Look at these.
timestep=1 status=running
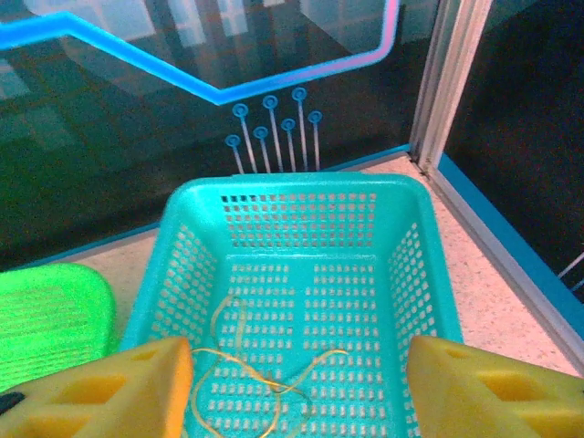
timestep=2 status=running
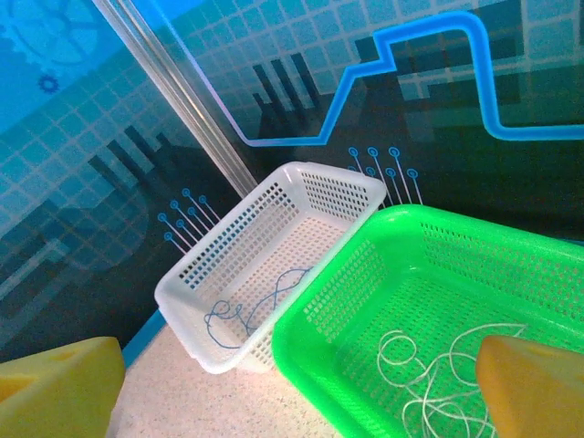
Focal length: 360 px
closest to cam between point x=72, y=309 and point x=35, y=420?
Point x=35, y=420.
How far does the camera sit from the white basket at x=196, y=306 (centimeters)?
61.8 cm.
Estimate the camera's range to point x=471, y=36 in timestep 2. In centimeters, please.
34.8 cm.
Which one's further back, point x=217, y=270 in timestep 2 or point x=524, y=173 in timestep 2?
Point x=217, y=270 in timestep 2.
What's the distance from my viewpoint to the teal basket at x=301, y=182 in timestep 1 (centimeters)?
36.9 cm.
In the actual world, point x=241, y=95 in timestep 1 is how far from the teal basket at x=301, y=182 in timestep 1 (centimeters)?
12.9 cm.
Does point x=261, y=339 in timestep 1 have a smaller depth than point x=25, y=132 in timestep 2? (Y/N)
Y.
